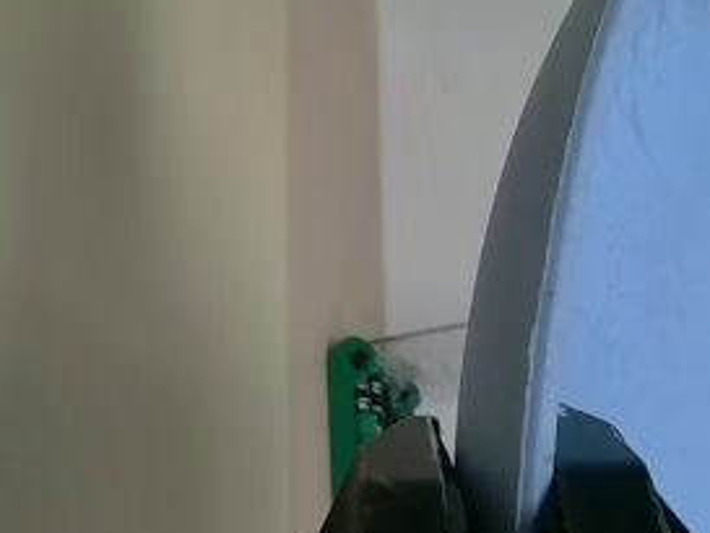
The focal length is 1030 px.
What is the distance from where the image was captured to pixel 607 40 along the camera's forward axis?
8.9 centimetres

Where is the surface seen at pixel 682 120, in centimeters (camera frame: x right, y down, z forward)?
(4.1, -1.8, 13.2)

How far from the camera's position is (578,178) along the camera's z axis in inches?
3.18

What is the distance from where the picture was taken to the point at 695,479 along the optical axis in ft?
0.415

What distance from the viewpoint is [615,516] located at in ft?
0.233

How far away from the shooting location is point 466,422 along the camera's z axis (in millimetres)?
82

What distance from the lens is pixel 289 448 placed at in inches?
18.74

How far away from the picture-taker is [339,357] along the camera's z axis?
55.2cm

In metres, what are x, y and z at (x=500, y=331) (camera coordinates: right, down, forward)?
(0.011, 0.005, 0.080)

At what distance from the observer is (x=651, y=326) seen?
0.124m

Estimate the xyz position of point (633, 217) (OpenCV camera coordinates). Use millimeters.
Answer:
(33, -6, 124)

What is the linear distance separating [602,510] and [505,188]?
32 millimetres

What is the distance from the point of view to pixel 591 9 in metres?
0.096
